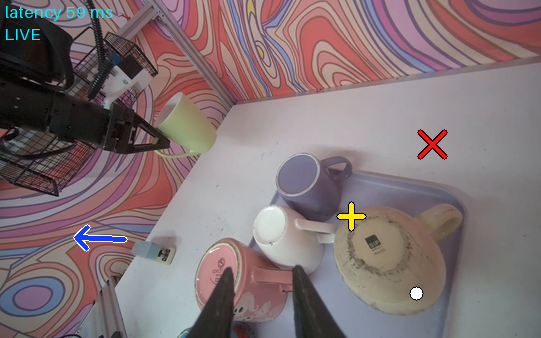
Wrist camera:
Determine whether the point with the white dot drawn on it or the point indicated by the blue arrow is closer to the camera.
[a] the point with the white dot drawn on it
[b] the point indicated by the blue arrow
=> a
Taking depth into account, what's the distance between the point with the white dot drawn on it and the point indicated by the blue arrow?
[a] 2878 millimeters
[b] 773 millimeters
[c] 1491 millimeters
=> b
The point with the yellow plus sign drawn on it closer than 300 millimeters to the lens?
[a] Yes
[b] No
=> a
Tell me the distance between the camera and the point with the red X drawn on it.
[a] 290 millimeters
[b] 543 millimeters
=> a
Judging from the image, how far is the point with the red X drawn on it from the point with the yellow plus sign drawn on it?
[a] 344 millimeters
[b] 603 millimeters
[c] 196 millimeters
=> c
